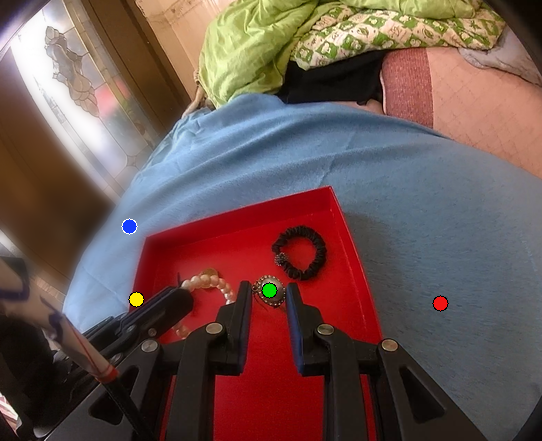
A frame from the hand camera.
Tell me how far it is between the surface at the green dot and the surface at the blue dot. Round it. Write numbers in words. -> Thirteen inches.
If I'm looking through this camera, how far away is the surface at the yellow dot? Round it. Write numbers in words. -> Eight inches.
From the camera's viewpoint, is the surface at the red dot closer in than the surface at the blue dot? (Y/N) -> Y.
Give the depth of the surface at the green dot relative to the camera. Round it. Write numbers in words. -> Five inches.
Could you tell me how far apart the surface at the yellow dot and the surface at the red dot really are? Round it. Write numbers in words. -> Twelve inches.
